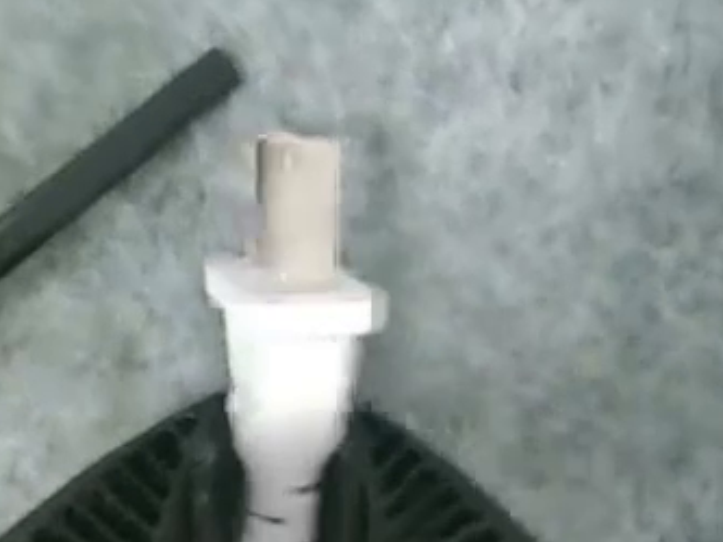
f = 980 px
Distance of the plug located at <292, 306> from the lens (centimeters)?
10.6 centimeters

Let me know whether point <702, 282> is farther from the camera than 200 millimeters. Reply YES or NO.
NO

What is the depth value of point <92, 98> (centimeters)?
11.7 centimeters

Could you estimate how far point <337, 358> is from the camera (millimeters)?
110 millimeters

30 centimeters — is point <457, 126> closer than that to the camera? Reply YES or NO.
YES

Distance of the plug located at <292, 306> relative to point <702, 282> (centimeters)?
6.1 centimeters

